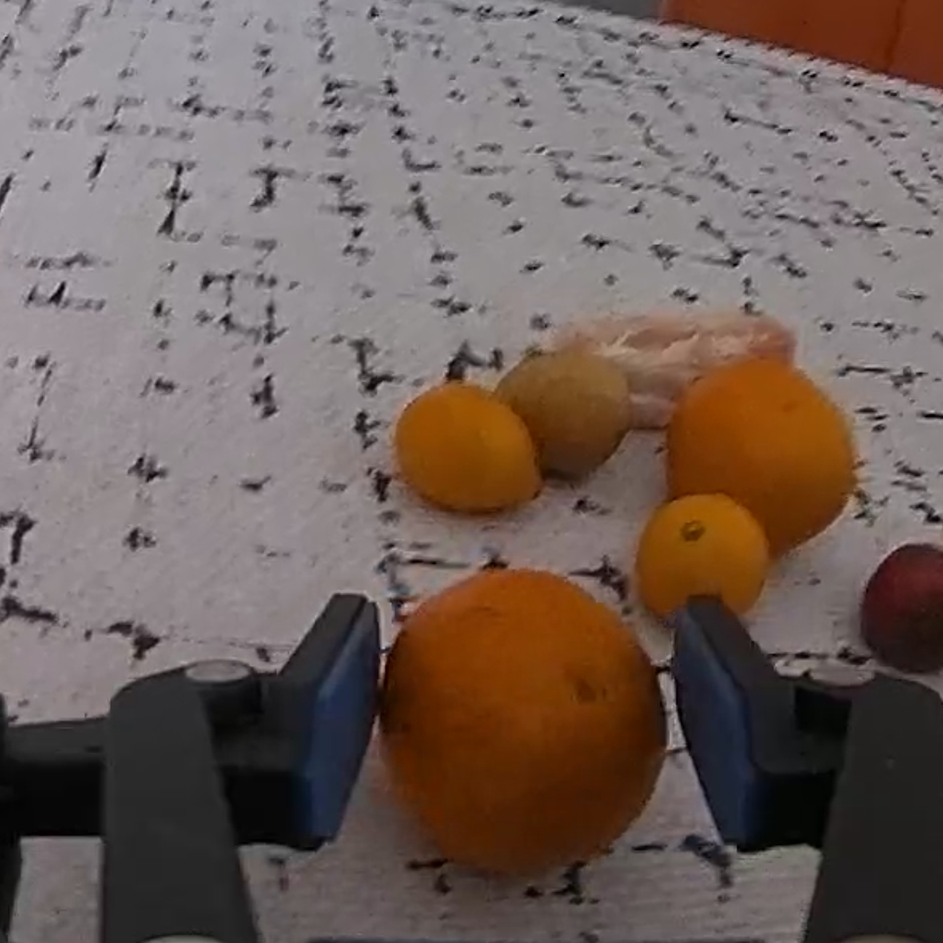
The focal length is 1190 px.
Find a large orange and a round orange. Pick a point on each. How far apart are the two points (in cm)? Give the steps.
Large orange: pixel (523, 720), depth ≈ 13.0 cm
Round orange: pixel (763, 437), depth ≈ 22.3 cm
Gap in the image plane ≈ 5.1 cm
Depth gap = 22.3 - 13.0 = 9.3 cm
Distance = √(gap in the image plane² + depth gap²) = √(5.1² + 9.3²) = 10.6 cm
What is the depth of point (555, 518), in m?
0.231
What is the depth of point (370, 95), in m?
0.382
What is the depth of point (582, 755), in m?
0.131
